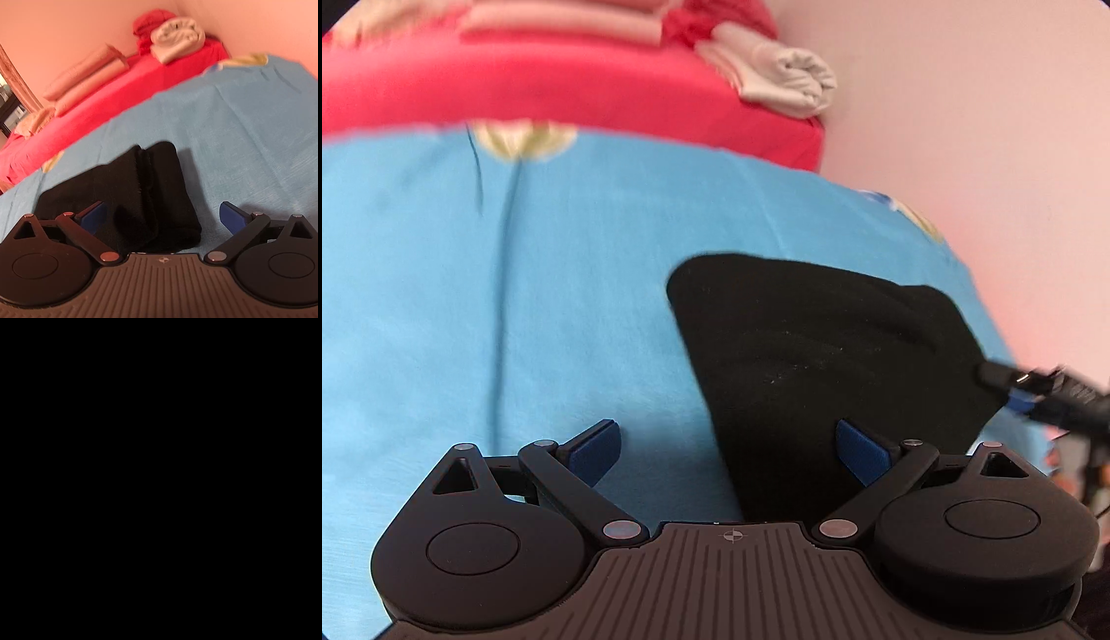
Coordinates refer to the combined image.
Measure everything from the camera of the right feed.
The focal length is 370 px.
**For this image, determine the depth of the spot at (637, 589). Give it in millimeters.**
45 millimeters

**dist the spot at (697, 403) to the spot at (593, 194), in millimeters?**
178 millimeters

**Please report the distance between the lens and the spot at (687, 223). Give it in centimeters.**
28.0 centimeters

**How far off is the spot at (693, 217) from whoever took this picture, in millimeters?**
286 millimeters

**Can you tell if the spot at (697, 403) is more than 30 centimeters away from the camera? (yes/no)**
No

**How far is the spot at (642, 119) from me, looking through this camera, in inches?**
25.7 inches

